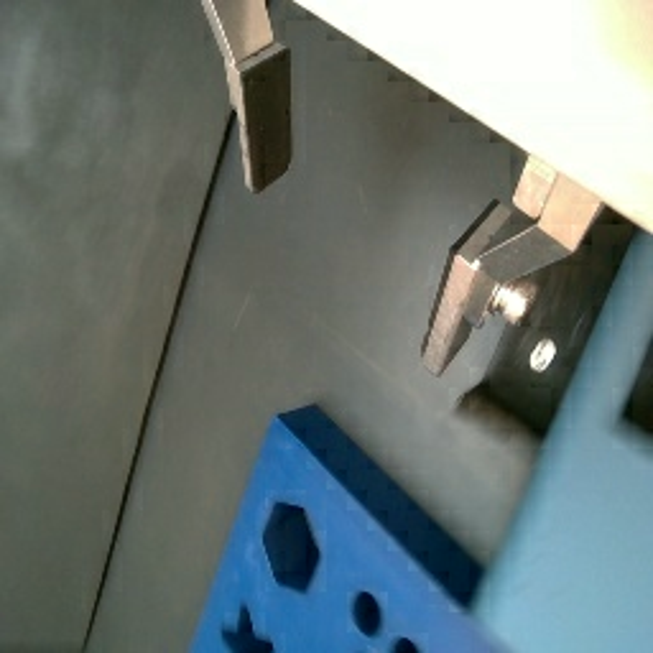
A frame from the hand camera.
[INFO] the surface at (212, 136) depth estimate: 33.4cm
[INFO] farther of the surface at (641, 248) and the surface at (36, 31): the surface at (36, 31)
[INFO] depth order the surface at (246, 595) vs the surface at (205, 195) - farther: the surface at (205, 195)
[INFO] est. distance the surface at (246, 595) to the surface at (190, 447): 13.1cm
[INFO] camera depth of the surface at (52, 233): 32.2cm
